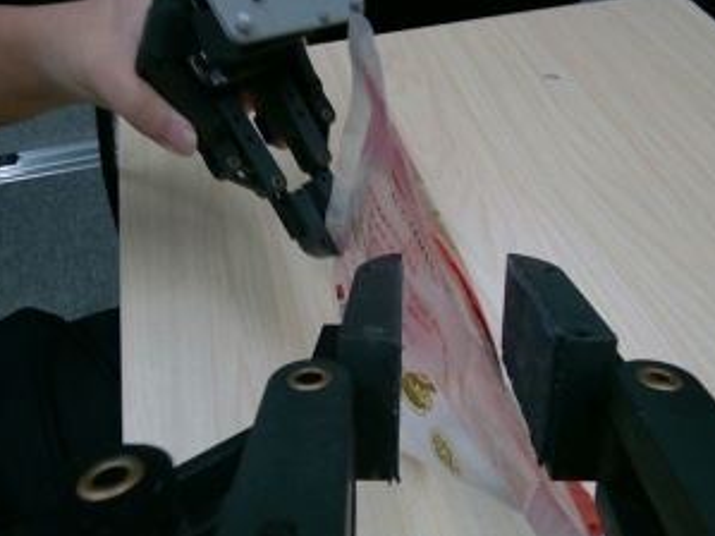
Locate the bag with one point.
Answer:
[431,338]

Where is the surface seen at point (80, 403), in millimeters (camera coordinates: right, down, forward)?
(-193, 95, 383)

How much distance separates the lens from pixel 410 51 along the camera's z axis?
0.489 metres

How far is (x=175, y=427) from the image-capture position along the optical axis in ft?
0.970

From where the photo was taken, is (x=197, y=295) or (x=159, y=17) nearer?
(x=159, y=17)

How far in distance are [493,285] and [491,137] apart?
0.476ft

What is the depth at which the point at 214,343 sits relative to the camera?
32.3cm

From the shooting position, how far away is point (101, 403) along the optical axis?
0.384 meters

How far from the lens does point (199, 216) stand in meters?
0.383

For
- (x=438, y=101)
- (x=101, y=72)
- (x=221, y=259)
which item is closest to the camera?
(x=101, y=72)

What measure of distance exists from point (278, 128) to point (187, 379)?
153 millimetres

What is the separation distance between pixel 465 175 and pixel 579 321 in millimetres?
328

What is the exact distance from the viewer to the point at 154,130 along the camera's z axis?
25.3 cm

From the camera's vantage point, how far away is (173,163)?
1.363ft

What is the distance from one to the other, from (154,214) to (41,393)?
14.7cm

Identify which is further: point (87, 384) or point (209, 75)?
point (87, 384)

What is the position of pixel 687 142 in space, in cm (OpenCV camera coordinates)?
(27.3, -10.4, 40.3)

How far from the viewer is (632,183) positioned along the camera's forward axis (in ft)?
1.248
